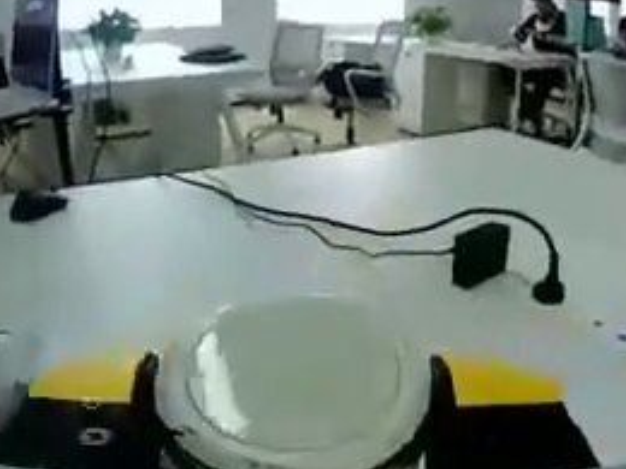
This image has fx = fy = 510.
Camera-wise, the spot at (521, 82) or the spot at (338, 455), which is closer? Use a full sentence.
Answer: Comparing the spot at (521, 82) and the spot at (338, 455), the smaller distance from the camera belongs to the spot at (338, 455).
Is the distance from the camera to the spot at (30, 58) greater than the distance to the spot at (140, 325)? Yes or no?
Answer: Yes.
the camera and the spot at (610, 104) less than 160 centimetres apart? Yes or no?
Answer: No.
Depth-wise, the spot at (393, 46) or the spot at (46, 78): which comes first? Use a full sentence.
Answer: Comparing the spot at (393, 46) and the spot at (46, 78), the smaller distance from the camera belongs to the spot at (46, 78).
Kindly provide the distance between the spot at (393, 46) and the spot at (610, 104). [cm] Use a full sentence.
Answer: A straight line from the spot at (393, 46) to the spot at (610, 104) would be 161.1 centimetres long.
Tell me the distance between the spot at (46, 78) and the spot at (521, 82). [cm] Use a full sentence.
Answer: Measured point to point, the spot at (46, 78) and the spot at (521, 82) are 360.9 centimetres apart.
